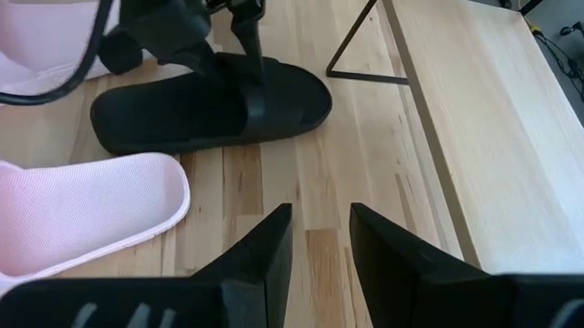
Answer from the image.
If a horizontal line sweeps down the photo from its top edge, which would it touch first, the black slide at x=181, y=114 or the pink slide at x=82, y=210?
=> the black slide
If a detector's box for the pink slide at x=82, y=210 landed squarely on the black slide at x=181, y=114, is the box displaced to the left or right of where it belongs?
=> right
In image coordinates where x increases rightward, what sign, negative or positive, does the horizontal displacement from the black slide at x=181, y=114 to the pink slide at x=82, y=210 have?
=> negative
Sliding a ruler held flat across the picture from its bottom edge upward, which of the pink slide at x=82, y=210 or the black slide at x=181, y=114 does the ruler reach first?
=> the pink slide
